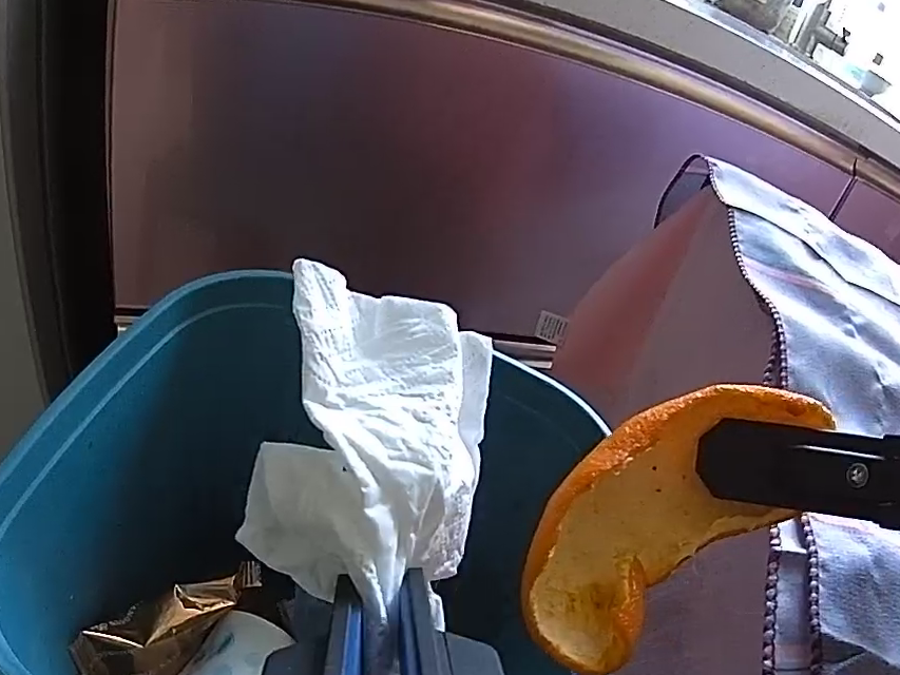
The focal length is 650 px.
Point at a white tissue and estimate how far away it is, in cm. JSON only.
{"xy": [370, 508], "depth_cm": 11.5}
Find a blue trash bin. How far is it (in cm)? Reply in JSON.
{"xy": [118, 499], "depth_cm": 24.3}
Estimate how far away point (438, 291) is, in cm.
59.1
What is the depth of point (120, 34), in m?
0.366
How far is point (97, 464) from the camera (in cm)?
22.0
